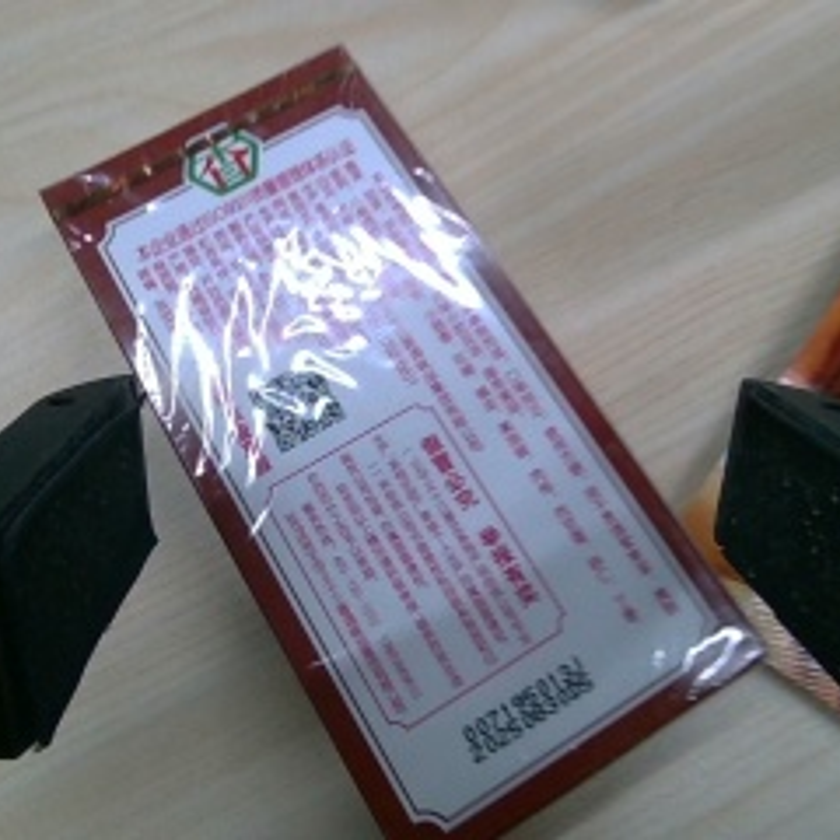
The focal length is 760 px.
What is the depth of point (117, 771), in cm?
12.2
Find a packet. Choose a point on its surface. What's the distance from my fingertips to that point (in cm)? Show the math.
Where the fingertips would meet: pixel (450, 463), depth: about 11.2 cm
Packet: pixel (498, 603), depth: about 10.6 cm
Forward = object depth - fingertip depth = 10.6 - 11.2 = -0.6 cm
Right of the fingertips: about 0.6 cm
Down from the fingertips: about 1.9 cm
Distance = sqrt(forward^2 + right^2 + down^2) = sqrt((-0.6)^2 + 0.6^2 + 1.9^2) = 2.1 cm
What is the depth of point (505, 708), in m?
0.102
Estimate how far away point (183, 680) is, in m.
0.126
